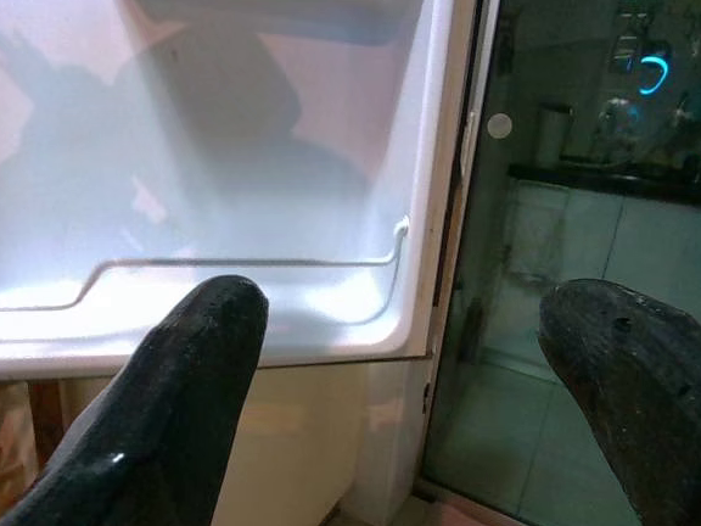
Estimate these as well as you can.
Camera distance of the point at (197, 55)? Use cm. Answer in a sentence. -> The estimated depth of the point at (197, 55) from the camera is 26.6 centimeters.
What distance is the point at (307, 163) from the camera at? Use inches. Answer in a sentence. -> Along the camera's viewing axis, the point at (307, 163) is 11.4 inches out.
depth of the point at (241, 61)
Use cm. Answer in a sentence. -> Along the camera's viewing axis, the point at (241, 61) is 26.9 centimeters out.
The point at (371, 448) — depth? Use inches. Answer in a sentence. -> From the lens, the point at (371, 448) is about 34.9 inches away.
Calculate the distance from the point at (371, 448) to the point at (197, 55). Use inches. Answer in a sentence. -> Taking depth into account, the point at (371, 448) and the point at (197, 55) are 30.5 inches apart.
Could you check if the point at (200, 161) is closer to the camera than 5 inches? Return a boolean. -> False
